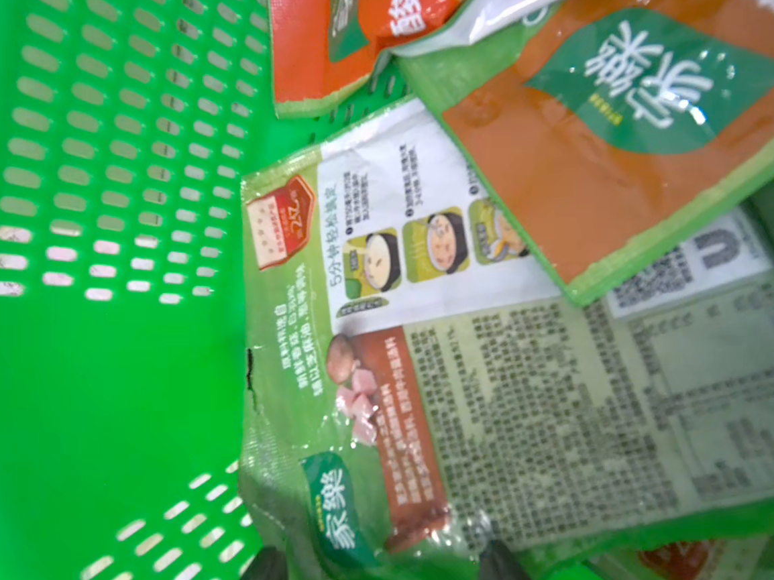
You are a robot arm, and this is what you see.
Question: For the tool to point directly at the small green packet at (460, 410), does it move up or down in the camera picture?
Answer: Up.

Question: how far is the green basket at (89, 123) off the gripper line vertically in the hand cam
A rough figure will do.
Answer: Up: 8 cm.

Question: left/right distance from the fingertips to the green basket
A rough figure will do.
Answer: Left: 8 cm.

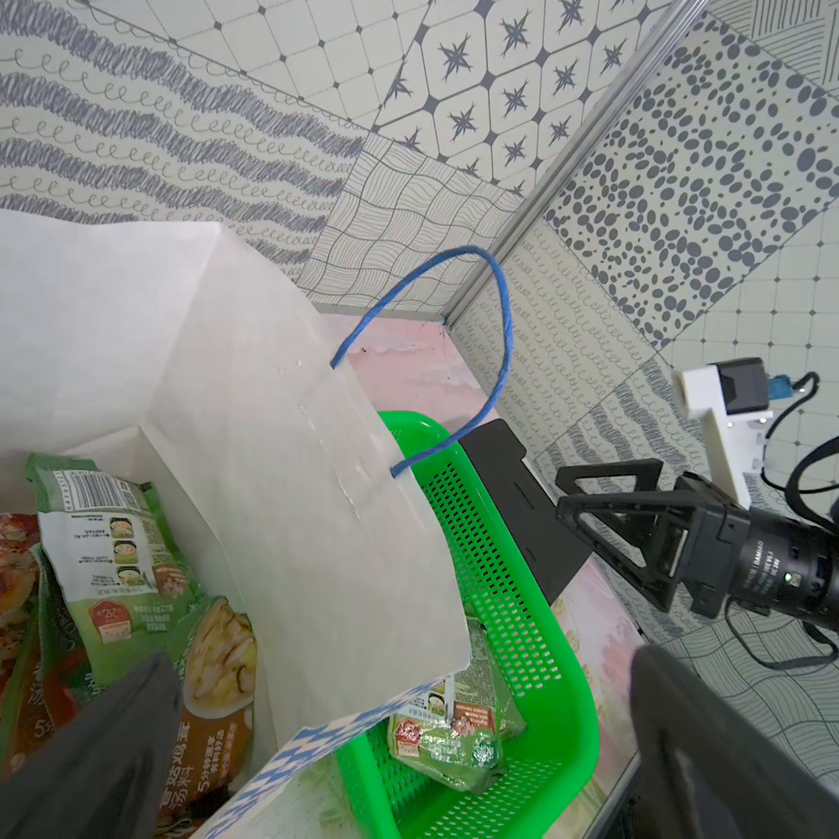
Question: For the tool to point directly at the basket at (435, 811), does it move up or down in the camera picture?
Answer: Down.

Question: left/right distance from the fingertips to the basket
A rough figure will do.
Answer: Right: 3 cm.

